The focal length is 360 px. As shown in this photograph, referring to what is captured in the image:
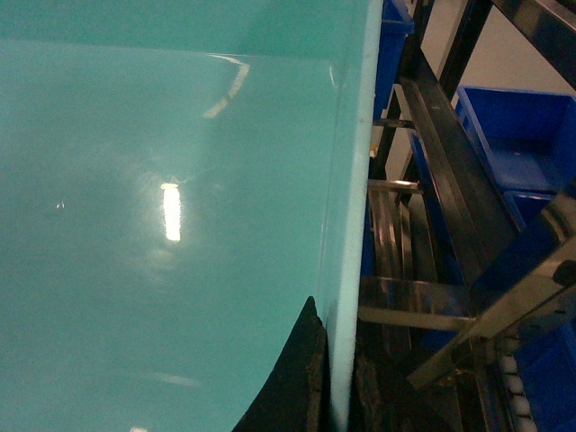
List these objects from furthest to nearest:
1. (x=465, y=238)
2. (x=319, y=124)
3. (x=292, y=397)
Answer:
(x=465, y=238) > (x=319, y=124) > (x=292, y=397)

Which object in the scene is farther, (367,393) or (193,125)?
(193,125)

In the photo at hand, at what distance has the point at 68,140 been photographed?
0.203 meters

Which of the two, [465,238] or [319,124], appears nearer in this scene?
[319,124]

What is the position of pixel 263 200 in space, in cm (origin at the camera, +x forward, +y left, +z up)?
(18.5, 1.6, 1.2)

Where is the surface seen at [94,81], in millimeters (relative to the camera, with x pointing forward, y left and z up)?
(211, 116, 84)

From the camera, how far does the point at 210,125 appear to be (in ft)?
0.653

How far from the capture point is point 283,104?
198 mm

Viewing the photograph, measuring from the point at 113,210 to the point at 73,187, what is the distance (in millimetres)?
28

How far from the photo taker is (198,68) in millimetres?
207

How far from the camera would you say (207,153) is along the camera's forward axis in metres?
0.195

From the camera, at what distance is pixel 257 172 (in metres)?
0.190

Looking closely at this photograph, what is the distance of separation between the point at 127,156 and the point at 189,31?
7.7cm

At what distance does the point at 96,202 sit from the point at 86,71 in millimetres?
83

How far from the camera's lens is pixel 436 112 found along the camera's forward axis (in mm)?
735

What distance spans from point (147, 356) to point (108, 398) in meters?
0.024

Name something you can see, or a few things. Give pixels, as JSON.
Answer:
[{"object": "bin", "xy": [180, 225]}]

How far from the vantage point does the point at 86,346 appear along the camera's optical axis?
0.556 feet
